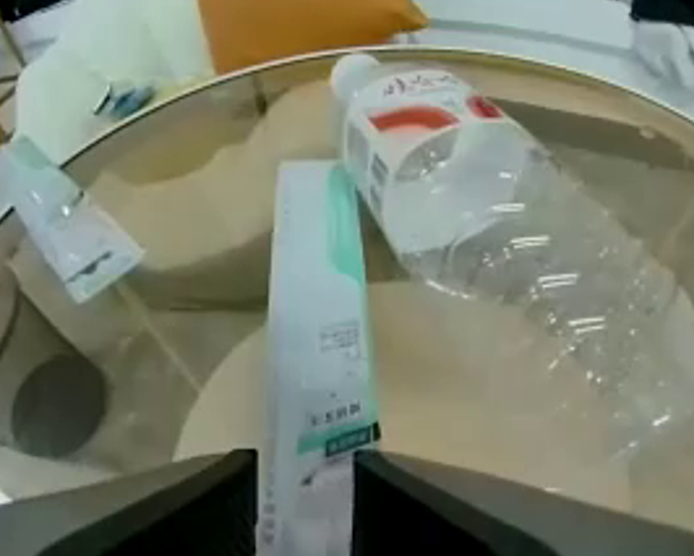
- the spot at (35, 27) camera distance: 40.2 inches.
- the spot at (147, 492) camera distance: 2.8 inches.
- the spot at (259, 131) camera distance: 12.7 inches.
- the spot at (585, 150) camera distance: 12.4 inches.
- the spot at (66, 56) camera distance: 27.5 inches.
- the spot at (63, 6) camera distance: 38.9 inches.
